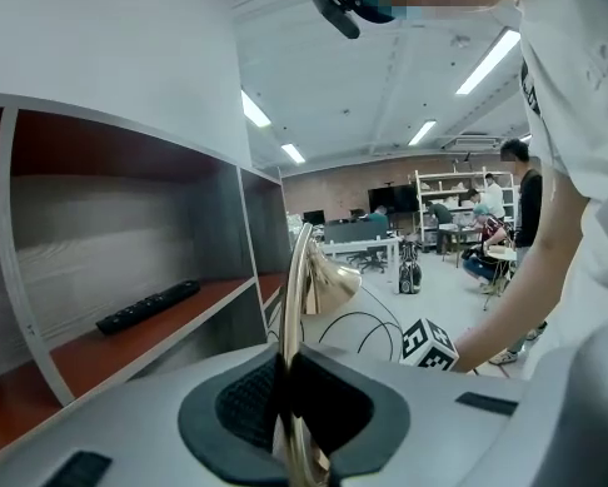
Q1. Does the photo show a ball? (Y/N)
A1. N.

Q2. Pixel 372,192 or the black remote: which one is farther away from the camera? Reply in plain English.
A2. Pixel 372,192 is further.

